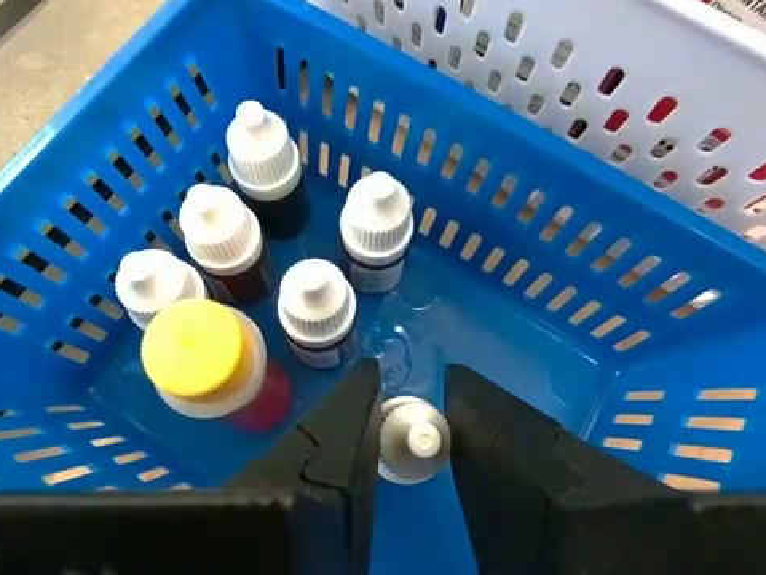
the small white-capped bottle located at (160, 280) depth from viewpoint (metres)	0.105
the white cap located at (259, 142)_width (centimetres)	1.6
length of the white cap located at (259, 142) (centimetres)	2.4
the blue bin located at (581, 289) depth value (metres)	0.131
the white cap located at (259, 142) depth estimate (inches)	4.6
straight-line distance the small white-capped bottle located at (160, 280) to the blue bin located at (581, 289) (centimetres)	10.0
